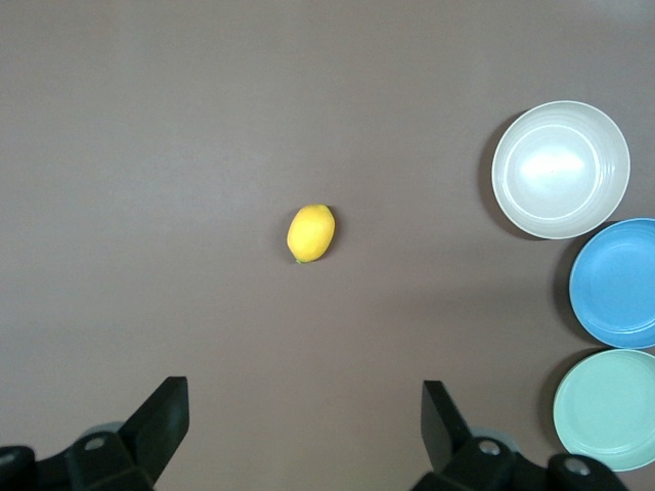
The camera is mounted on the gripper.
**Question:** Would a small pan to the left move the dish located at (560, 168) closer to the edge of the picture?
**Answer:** Yes.

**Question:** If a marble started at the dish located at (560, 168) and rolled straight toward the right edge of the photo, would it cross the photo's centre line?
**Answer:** No.

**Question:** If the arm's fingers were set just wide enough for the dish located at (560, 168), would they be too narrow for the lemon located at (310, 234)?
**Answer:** No.

